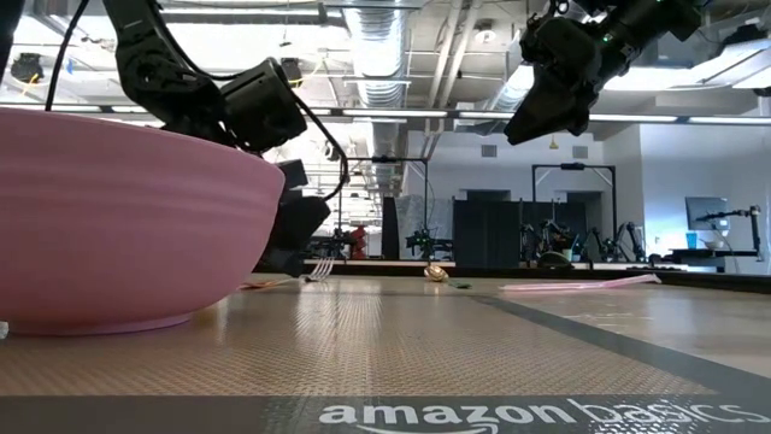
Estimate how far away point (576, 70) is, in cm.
36.2
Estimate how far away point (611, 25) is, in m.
0.41
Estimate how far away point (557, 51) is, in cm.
36.6
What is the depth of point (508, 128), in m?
0.45
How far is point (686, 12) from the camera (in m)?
0.40
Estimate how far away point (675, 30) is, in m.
0.42
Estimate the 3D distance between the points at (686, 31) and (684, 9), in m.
0.03
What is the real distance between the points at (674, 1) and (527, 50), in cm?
14.3
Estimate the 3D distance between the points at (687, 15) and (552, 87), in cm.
14.5
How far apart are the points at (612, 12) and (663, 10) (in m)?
0.04
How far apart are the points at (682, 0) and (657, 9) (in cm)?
2.5
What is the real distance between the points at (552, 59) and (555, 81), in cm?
7.8
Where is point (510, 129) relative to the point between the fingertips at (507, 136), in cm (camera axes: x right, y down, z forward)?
-0.3, -0.5, -1.7
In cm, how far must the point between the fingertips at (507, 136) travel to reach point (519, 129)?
2.5
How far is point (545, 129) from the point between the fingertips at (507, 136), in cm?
4.4
